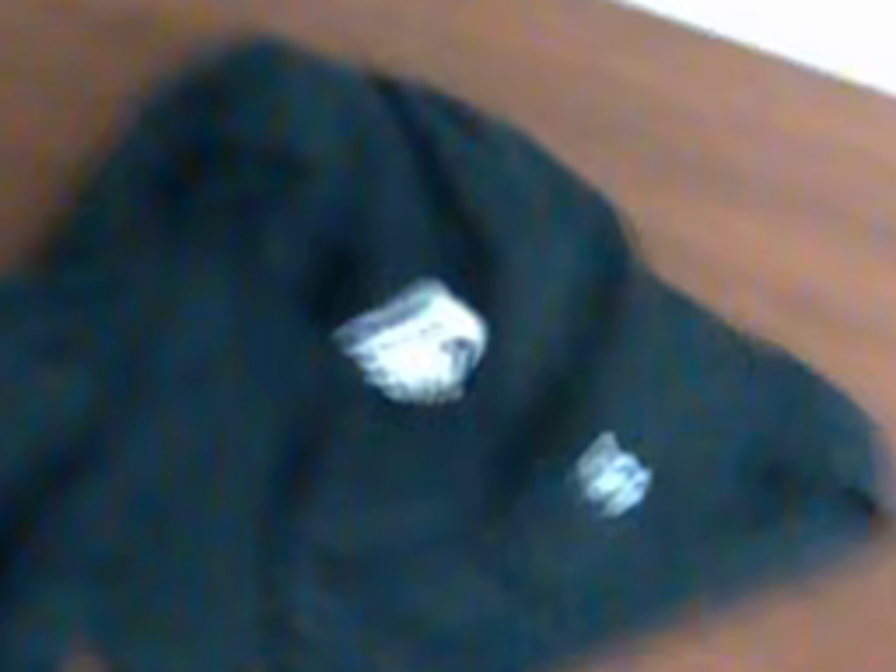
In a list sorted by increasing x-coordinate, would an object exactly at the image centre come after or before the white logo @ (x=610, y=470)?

Before

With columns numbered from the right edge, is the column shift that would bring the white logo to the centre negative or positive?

Positive

